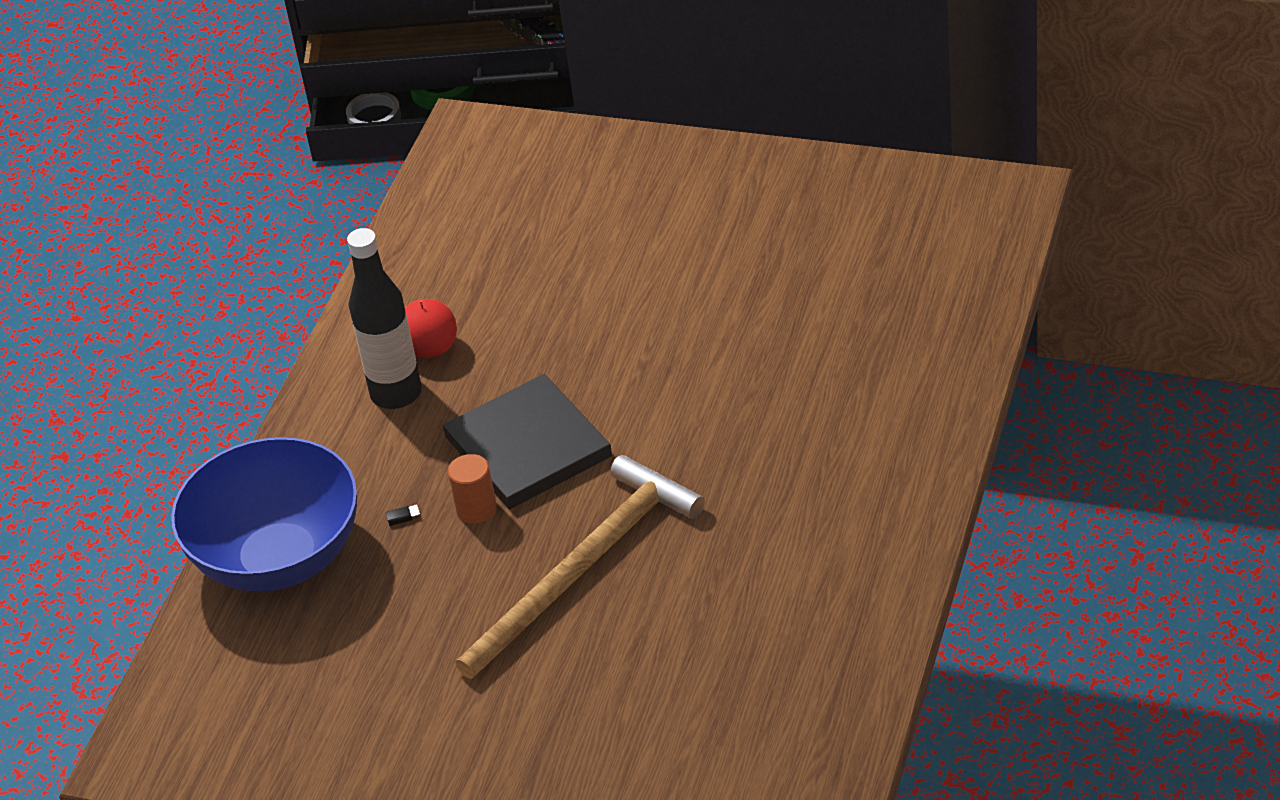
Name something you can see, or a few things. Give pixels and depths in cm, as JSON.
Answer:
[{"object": "bottle", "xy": [381, 327], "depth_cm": 306.3}, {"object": "hammer", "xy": [583, 556], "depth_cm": 292.6}]

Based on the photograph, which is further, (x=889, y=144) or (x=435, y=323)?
(x=889, y=144)

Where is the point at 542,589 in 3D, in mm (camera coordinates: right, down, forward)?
(-101, 197, 2896)

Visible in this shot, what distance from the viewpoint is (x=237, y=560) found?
9.836 feet

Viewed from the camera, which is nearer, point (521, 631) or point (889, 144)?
point (521, 631)

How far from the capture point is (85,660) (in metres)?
4.054

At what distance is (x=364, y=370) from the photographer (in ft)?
10.268

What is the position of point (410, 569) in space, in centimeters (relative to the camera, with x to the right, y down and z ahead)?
(-24.4, 18.0, 297.0)

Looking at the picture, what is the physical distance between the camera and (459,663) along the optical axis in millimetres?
2844

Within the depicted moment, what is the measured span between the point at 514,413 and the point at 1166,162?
4.226 ft

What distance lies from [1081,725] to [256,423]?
139.6cm

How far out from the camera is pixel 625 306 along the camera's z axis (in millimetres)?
3233

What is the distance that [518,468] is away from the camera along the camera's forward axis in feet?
9.952

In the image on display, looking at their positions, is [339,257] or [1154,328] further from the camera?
[339,257]

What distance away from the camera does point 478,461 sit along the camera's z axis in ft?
9.793

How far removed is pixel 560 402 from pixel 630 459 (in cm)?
12.8

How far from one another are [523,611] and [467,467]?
0.189 metres

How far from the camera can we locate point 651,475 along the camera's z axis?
9.832ft
